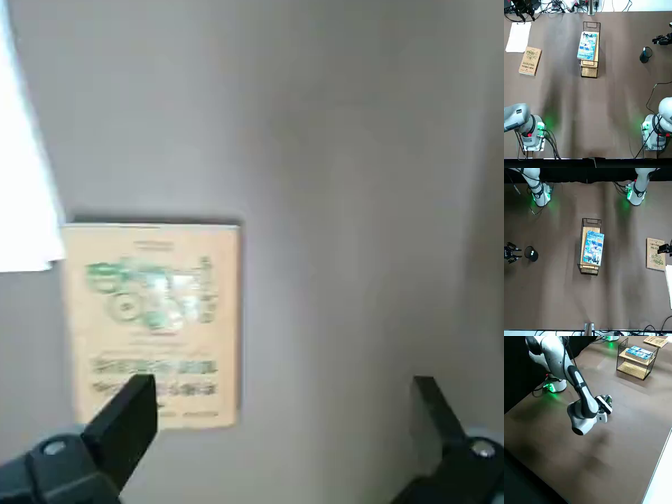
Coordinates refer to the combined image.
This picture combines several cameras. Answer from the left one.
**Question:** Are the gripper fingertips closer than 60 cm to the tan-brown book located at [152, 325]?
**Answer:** yes

